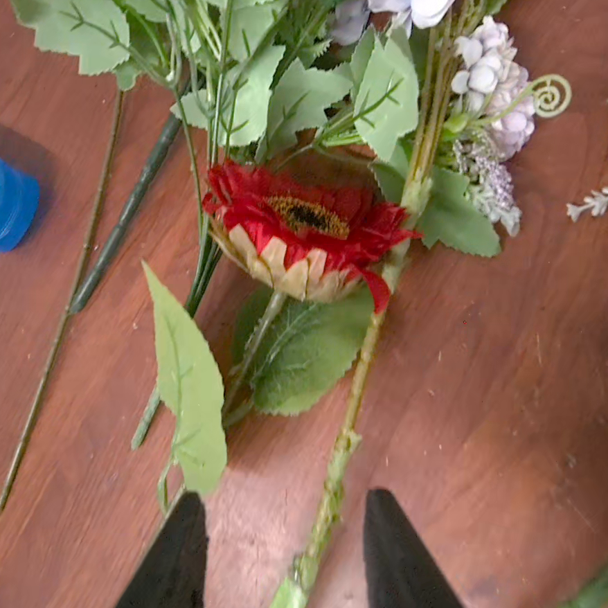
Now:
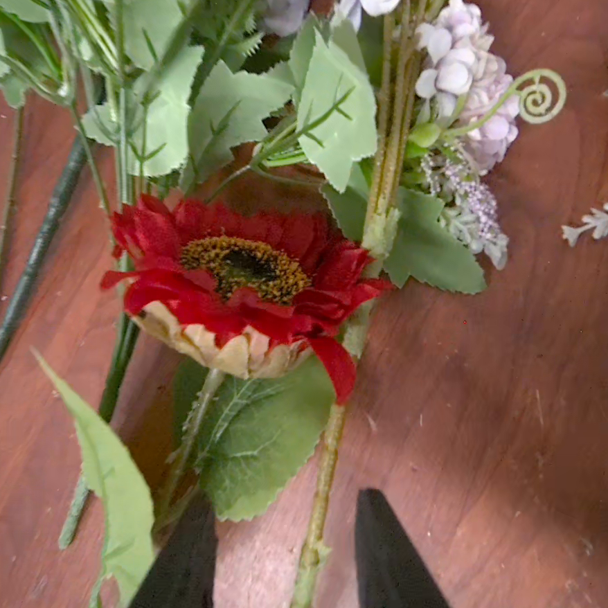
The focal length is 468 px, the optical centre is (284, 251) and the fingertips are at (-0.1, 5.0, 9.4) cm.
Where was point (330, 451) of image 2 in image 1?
[365, 363]
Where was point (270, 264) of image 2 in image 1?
[325, 220]
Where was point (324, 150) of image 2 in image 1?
[375, 130]
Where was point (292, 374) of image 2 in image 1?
[338, 304]
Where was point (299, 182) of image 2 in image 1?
[351, 161]
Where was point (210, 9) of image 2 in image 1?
[290, 19]
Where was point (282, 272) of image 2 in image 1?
[334, 226]
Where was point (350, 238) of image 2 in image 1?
[391, 202]
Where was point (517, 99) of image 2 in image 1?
[533, 98]
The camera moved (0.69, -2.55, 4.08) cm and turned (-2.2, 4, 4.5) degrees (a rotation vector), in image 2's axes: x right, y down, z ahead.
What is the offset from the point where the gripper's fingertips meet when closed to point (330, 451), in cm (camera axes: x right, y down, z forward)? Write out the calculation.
In image 1: (365, 363)
Lens distortion: small
With the camera's turn undone = (365, 363) rotated by (2.2, -4, -4.5) degrees = (339, 338)
Shift in y = 338 − 451 = -113 px
Pixels from centre = 338 − 251 = 87 px
Depth = (focal length × move down − pixels from centre × move ahead) ÷ shift = (468 × (-2.55) − 87 × 4.08) ÷ (-113) = (-1193.4 − 354.96) ÷ (-113) = -1548.36 ÷ (-113) = 13.7 cm
Right of the camera ≈ 1.4 cm
Down from the camera ≈ 5.5 cm
From the fingertips = (right, down, depth) − fingertips = (1.4, 5.5, 13.7) − (-0.1, 5.0, 9.4) = (1.5, 0.5, 4.3) cm
Between the fingers? no
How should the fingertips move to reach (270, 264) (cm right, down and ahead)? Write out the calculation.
In image 1: (325, 220)
Lens distortion: small
With the camera's turn undone = (325, 220) rotated by (2.2, -4, -4.5) degrees = (289, 200)
Shift in y = 200 − 264 = -64 px
Pixels from centre = 200 − 251 = -51 px
Depth = (focal length × move down − pixels from centre × move ahead) ÷ shift = (468 × (-2.55) − (-51) × 4.08) ÷ (-64) = (-1193.4 − (-208.08)) ÷ (-64) = -985.32 ÷ (-64) = 15.4 cm
Right of the camera = (x − centre x) × depth ÷ focal length = (270 − 284) × 15.4 ÷ 468 = -0.5 cm
Down from the camera = (y − centre y) × depth ÷ focal length = (264 − 251) × 15.4 ÷ 468 = 0.4 cm
From the fingertips = (right, down, depth) − fingertips = (-0.5, 0.4, 15.4) − (-0.1, 5.0, 9.4) = (-0.4, -4.6, 6.0) cm
Between the fingers? no
